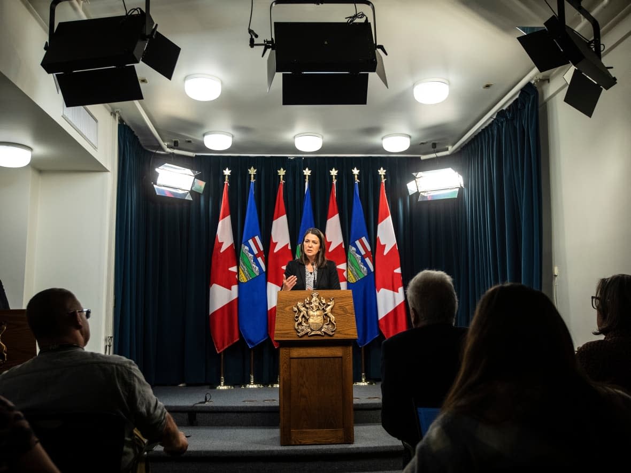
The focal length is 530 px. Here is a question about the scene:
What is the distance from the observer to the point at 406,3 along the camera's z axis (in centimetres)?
331

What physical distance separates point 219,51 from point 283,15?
0.66 meters

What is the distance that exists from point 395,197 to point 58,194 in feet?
12.2

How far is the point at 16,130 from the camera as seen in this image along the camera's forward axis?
12.3 feet

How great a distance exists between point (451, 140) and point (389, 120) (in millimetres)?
1054

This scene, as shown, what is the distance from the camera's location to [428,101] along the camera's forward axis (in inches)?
177

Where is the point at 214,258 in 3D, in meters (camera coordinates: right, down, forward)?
(-1.13, 0.25, 5.89)

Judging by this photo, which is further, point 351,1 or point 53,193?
point 53,193

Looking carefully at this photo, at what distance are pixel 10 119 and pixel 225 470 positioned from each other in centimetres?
281

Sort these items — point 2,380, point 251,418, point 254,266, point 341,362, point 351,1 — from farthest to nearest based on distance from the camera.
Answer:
1. point 254,266
2. point 251,418
3. point 341,362
4. point 351,1
5. point 2,380

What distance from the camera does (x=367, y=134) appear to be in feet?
19.0

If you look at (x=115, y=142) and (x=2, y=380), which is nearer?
(x=2, y=380)

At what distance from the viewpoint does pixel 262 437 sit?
161 inches

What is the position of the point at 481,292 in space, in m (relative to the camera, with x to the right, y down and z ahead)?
(1.73, 0.59, 5.50)

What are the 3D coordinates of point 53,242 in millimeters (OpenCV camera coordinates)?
(-2348, 53, 4730)

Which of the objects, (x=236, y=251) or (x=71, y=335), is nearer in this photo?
(x=71, y=335)

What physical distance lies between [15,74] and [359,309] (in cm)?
408

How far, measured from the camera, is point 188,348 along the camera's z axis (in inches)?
233

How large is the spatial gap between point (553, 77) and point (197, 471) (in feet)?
13.3

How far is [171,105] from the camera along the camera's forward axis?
490 cm

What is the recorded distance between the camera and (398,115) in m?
5.21

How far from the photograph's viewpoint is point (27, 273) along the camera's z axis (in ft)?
14.9

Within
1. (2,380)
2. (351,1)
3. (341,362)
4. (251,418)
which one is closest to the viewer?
(2,380)
